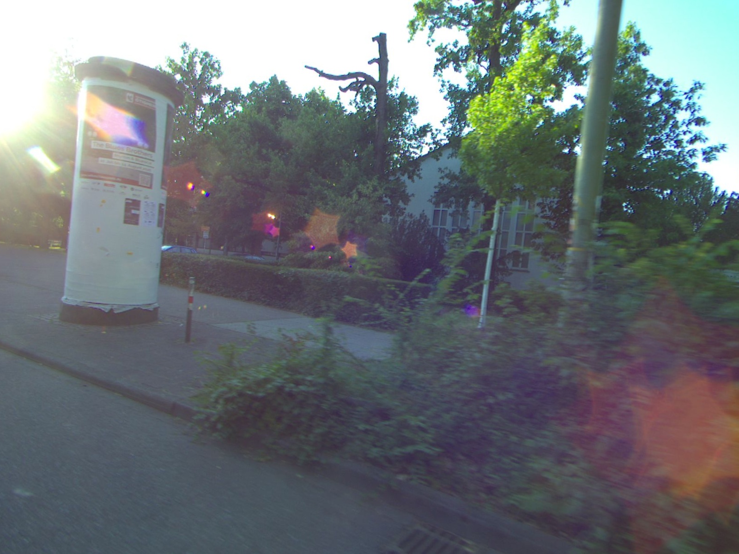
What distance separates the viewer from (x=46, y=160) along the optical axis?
1086 inches

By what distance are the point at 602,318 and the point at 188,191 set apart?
159 feet

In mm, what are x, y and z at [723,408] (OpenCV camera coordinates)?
(2372, 845, 2930)

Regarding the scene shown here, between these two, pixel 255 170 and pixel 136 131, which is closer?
pixel 136 131

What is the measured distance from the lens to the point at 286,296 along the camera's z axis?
484 inches

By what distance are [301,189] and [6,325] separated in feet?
54.2

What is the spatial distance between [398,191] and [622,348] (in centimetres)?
1764

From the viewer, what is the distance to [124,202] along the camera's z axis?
771cm

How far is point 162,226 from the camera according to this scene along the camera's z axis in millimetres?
8447

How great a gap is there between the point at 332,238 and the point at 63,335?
11271 mm

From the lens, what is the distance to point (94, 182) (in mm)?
7625

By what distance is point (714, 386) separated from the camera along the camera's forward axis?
313 cm

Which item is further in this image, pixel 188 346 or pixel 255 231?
pixel 255 231

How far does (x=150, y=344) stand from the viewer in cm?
674

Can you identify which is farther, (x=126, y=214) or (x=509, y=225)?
(x=509, y=225)

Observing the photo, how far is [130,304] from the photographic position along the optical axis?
26.0 feet

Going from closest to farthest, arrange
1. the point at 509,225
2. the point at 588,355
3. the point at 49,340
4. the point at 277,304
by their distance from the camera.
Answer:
the point at 588,355, the point at 49,340, the point at 277,304, the point at 509,225

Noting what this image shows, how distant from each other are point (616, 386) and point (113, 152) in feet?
26.0

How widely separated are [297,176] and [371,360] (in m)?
17.4

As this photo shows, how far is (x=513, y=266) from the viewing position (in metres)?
24.9

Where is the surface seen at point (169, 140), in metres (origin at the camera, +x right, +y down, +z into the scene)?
(-3.58, -2.34, 8.38)

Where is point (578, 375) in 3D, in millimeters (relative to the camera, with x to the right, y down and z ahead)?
(1557, 704, 3321)

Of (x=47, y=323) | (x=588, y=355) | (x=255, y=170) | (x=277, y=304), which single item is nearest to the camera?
(x=588, y=355)
